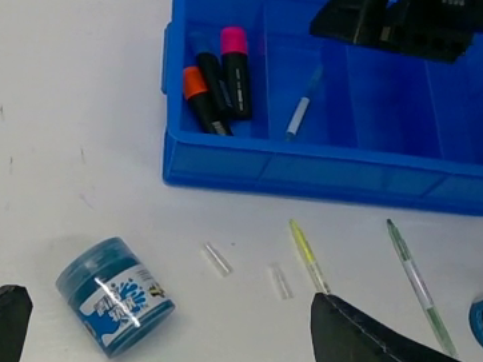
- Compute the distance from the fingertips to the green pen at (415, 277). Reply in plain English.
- It's 40.4 cm.
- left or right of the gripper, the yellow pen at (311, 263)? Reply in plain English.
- It's right for the yellow pen at (311, 263).
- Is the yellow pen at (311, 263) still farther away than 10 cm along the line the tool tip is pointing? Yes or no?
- Yes.
